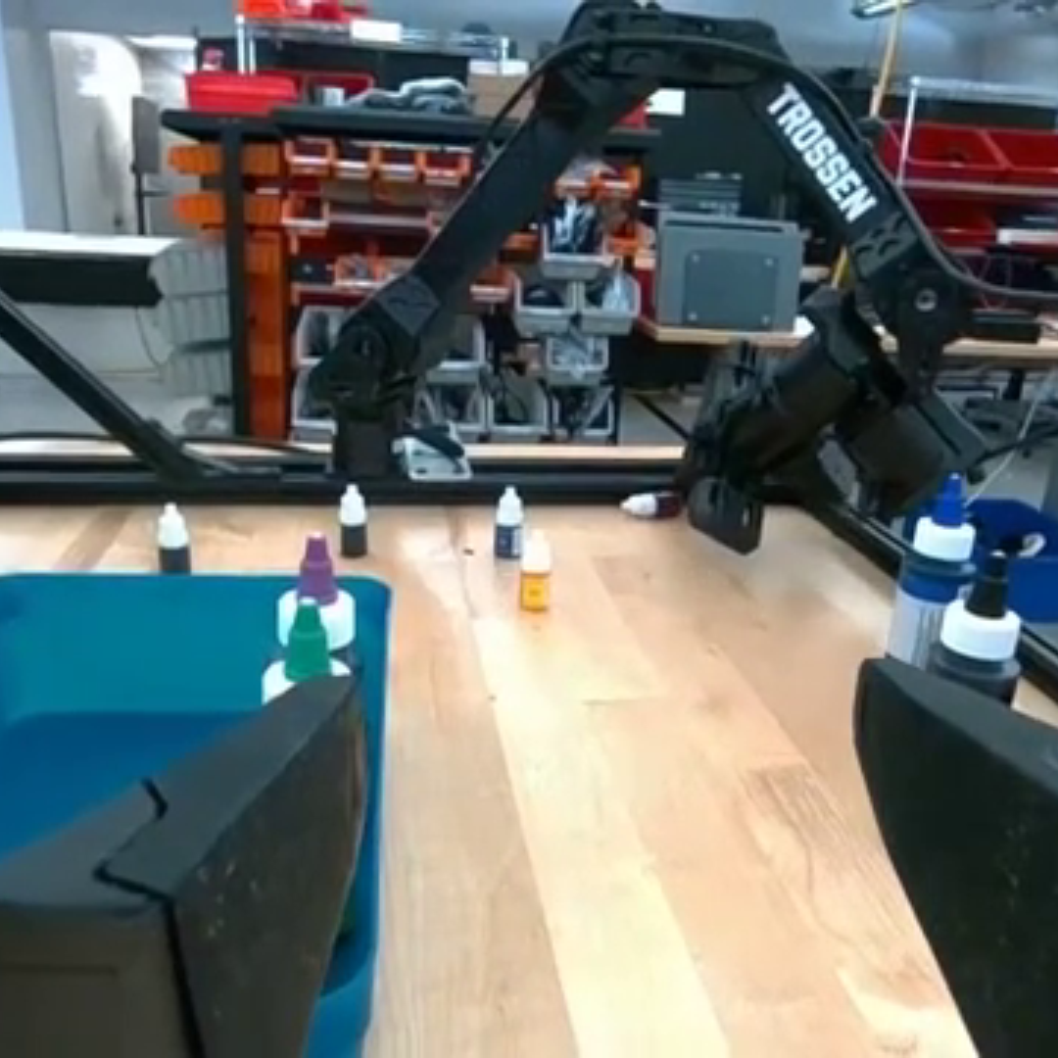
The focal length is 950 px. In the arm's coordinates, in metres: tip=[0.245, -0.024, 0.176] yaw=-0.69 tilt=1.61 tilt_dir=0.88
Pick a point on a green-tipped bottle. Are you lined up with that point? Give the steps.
Green-tipped bottle: pixel (307, 650)
Where the gripper would land, going straight down: below the image
Error right in the image ≈ -0.075 m
Error up in the image ≈ 0.170 m
Image right, in the arm's axes = (cos(yaw), sin(yaw)) = (cos(-0.69), sin(-0.69)) = (0.771, -0.637)
Image up, in the arm's axes = (-sin(yaw), cos(yaw)) = (0.637, 0.771)
Move = error right * image right + error up * image up = -0.075 * (0.771, -0.637) + 0.170 * (0.637, 0.771) = (0.050, 0.179) m
Goal = tip + move = (0.245, -0.024) + (0.050, 0.179) = (0.295, 0.155) m
Length of the move = sqrt(0.050^2 + 0.179^2) = 0.186 m
Lined up (within 0.02 m)? 0.186 >= 0.02, so no
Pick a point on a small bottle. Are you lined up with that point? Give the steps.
Small bottle: pixel (974, 656)
Where the gripper would land, going straight down: below the image
Error right in the image ≈ 0.168 m
Error up in the image ≈ 0.239 m
Image right, in the arm's axes = (cos(yaw), sin(yaw)) = (cos(-0.69), sin(-0.69)) = (0.771, -0.637)
Image up, in the arm's axes = (-sin(yaw), cos(yaw)) = (0.637, 0.771)
Move = error right * image right + error up * image up = 0.168 * (0.771, -0.637) + 0.239 * (0.637, 0.771) = (0.282, 0.077) m
Goal = tip + move = (0.245, -0.024) + (0.282, 0.077) = (0.527, 0.053) m
Length of the move = sqrt(0.282^2 + 0.077^2) = 0.292 m
Lined up (within 0.02 m)? 0.292 >= 0.02, so no
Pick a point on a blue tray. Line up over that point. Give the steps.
Blue tray: pixel (80, 674)
Where the gripper would land, going straight down: below the image
Error right in the image ≈ -0.212 m
Error up in the image ≈ 0.298 m
Image right, in the arm's axes = (cos(yaw), sin(yaw)) = (cos(-0.69), sin(-0.69)) = (0.771, -0.637)
Image up, in the arm's axes = (-sin(yaw), cos(yaw)) = (0.637, 0.771)
Move = error right * image right + error up * image up = -0.212 * (0.771, -0.637) + 0.298 * (0.637, 0.771) = (0.026, 0.365) m
Goal = tip + move = (0.245, -0.024) + (0.026, 0.365) = (0.271, 0.341) m
Length of the move = sqrt(0.026^2 + 0.365^2) = 0.366 m
Lined up before the move (within 0.02 m)? 0.366 >= 0.02, so no
